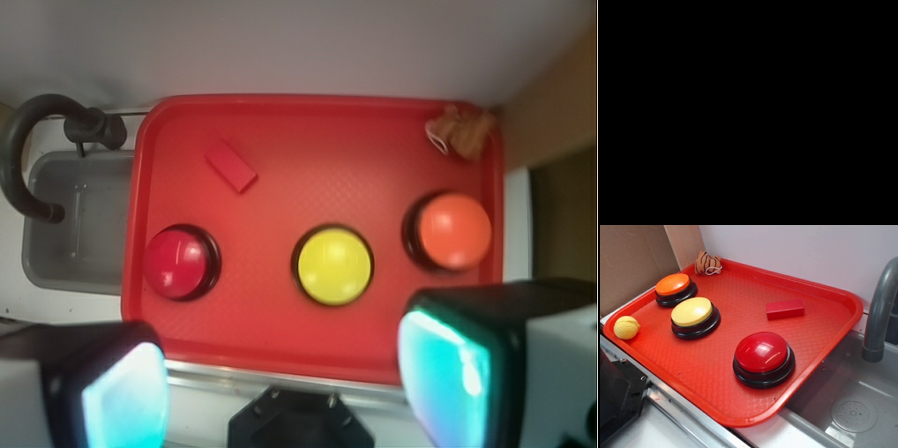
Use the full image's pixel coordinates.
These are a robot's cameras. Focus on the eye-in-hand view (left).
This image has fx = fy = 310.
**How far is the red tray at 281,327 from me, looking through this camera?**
332 millimeters.

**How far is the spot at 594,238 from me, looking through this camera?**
253 millimeters.

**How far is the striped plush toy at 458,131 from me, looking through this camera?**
312 millimeters.

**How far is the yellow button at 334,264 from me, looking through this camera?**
303 millimeters.

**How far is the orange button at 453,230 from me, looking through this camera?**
292 millimeters.

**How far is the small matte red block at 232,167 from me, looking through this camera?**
339 millimeters.

